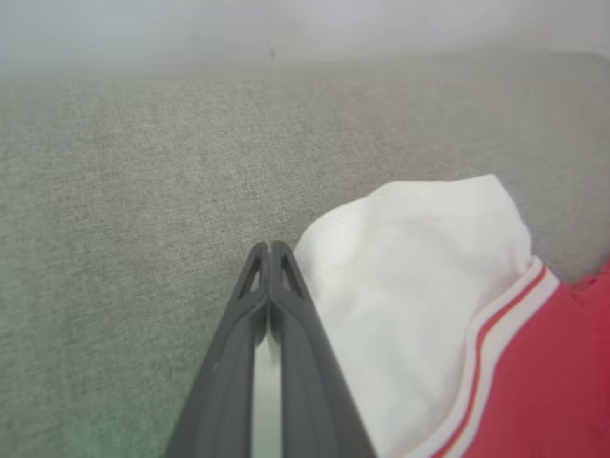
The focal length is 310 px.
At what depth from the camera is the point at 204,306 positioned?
0.378ft

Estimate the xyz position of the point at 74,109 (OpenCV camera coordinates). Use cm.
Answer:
(-12.1, -6.4, 14.8)

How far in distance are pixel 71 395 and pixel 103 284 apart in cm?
3.9

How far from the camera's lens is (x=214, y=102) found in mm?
182

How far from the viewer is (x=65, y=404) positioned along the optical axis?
0.277 feet

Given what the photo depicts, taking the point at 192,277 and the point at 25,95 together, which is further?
the point at 25,95

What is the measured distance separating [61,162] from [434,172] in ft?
0.696

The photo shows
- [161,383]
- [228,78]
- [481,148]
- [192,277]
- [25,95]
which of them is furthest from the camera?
[481,148]

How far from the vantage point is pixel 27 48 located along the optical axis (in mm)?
227

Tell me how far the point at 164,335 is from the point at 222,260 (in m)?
0.038

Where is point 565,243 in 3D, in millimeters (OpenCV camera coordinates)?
(178, 11, 227)

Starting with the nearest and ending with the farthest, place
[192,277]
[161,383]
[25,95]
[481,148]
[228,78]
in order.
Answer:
[161,383] < [192,277] < [25,95] < [228,78] < [481,148]

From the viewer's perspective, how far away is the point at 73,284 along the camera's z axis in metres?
0.102

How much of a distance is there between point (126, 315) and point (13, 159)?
9.3 centimetres

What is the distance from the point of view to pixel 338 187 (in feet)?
0.571

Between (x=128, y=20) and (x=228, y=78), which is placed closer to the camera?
(x=228, y=78)

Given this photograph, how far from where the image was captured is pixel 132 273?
11.2 cm

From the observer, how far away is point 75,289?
4.00 inches

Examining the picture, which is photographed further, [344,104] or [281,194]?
[344,104]

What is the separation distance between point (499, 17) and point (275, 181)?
534 millimetres

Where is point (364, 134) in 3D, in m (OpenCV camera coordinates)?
(0.038, -0.061, 0.209)

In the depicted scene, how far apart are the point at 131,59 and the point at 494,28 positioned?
1.746 ft

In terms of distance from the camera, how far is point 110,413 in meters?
0.088
